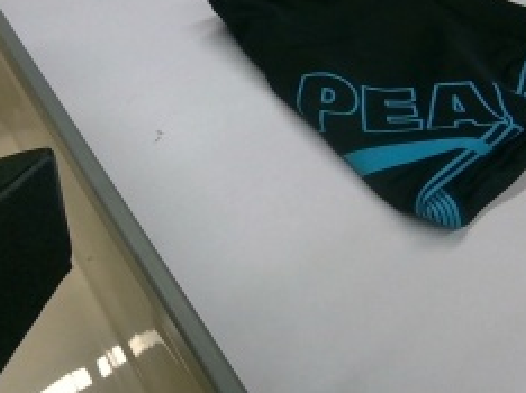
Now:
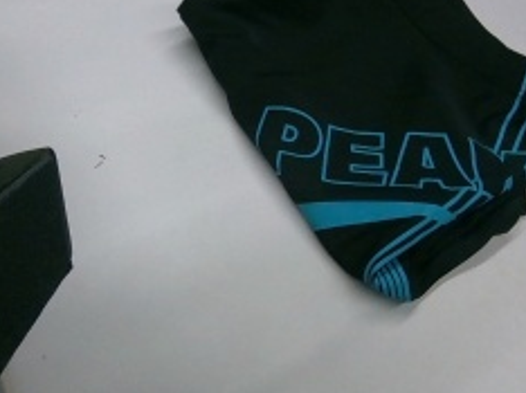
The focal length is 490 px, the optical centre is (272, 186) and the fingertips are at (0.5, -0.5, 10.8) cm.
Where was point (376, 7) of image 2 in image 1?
out of view
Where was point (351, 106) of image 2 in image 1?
[379, 67]
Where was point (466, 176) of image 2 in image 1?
[495, 114]
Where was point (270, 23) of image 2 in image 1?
[295, 4]
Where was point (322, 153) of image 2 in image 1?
[360, 109]
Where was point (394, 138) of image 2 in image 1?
[424, 90]
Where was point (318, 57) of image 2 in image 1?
[343, 29]
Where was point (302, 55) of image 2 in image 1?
[328, 28]
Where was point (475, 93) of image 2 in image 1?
[492, 45]
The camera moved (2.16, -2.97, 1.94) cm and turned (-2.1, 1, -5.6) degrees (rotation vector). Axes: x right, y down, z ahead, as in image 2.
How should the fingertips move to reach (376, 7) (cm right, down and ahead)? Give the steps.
Match in image 1: out of view, so can't triangulate
Estimated depth: about 30.0 cm
Right of the camera = (x - centre x) * depth / focal length = (376 - 272) * 30.0 / 490 = 6.4 cm
Down from the camera = (y - centre y) * depth / focal length = (7 - 186) * 30.0 / 490 = -11.0 cm
From the fingertips = (right, down, depth) - fingertips = (6.4, -11.0, 30.0) - (0.5, -0.5, 10.8) = (5.9, -10.5, 19.2) cm
Would closing now pinch that exact spot? no
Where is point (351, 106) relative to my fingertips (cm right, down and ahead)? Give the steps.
Match in image 1: (379, 67)
Lens distortion: small
With the camera's turn undone = (379, 67) rotated by (2.1, -1, 5.6) degrees = (383, 59)
Disparity in y = 59 - 106 = -47 px
Pixels from centre = 59 - 186 = -127 px
Depth = (focal length * move down - pixels from centre * move ahead) / disparity = (490 * (-2.97) - (-127) * 1.94) / (-47) = (-1455.3 - (-246.38)) / (-47) = -1208.92 / (-47) = 25.7 cm
Right of the camera = (x - centre x) * depth / focal length = (351 - 272) * 25.7 / 490 = 4.1 cm
Down from the camera = (y - centre y) * depth / focal length = (106 - 186) * 25.7 / 490 = -4.2 cm
From the fingertips = (right, down, depth) - fingertips = (4.1, -4.2, 25.7) - (0.5, -0.5, 10.8) = (3.6, -3.7, 14.9) cm
Would closing now pinch that exact spot? no
